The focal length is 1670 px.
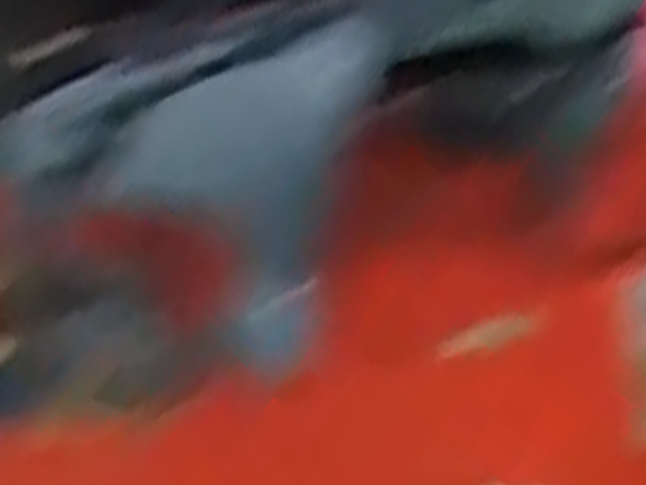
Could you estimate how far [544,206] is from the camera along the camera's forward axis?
756 mm

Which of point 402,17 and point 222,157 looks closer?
point 402,17

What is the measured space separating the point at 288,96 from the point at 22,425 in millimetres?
304

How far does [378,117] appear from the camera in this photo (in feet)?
2.591

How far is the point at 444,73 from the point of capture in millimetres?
740

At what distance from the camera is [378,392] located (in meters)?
0.898

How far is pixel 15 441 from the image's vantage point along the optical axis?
101.3 cm

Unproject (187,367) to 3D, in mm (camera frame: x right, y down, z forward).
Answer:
(-75, 70, 935)

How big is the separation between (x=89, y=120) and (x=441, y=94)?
7.59 inches

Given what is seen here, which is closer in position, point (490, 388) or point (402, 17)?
point (402, 17)

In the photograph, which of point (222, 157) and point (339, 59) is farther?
point (222, 157)

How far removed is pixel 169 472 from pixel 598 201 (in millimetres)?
301

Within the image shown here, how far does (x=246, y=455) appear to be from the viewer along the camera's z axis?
38.02 inches

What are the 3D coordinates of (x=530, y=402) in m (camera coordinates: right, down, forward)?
(0.107, 0.082, 0.855)

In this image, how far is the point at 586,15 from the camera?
0.938 m

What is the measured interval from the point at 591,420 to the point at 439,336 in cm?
8.8

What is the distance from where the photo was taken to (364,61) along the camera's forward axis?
779mm

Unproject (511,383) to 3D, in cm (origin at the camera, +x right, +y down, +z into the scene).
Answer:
(9.6, 7.2, 85.1)

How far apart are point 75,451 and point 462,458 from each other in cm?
24.5

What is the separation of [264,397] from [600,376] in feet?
0.674

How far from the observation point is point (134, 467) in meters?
1.001
